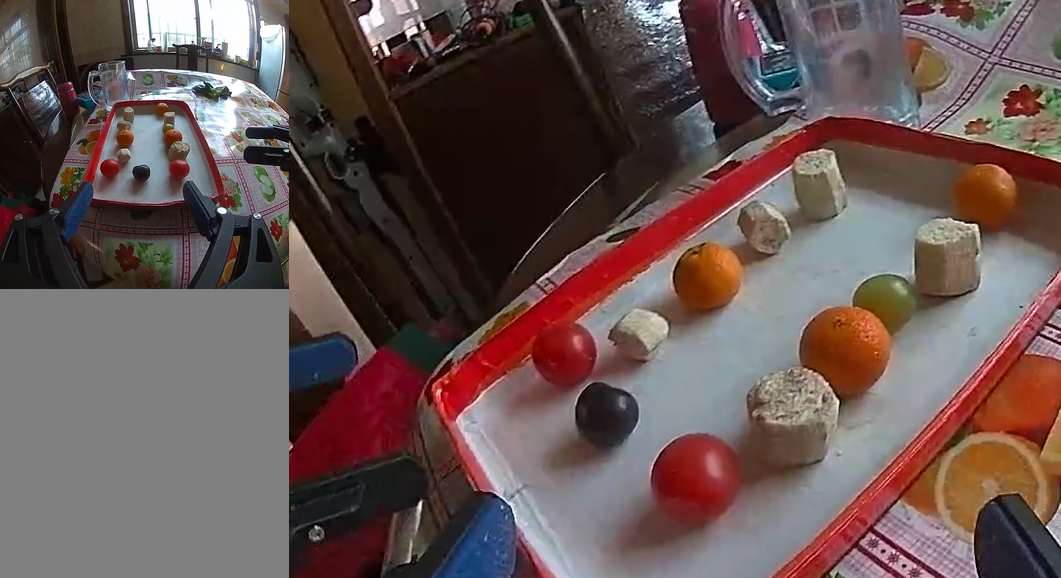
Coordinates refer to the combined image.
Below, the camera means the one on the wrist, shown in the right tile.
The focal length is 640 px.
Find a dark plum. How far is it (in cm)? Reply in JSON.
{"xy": [606, 415], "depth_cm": 25.8}
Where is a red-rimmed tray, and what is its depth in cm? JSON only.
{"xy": [995, 377], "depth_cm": 22.2}
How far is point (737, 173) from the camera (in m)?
0.376
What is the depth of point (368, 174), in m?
1.121
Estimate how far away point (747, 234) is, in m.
0.346
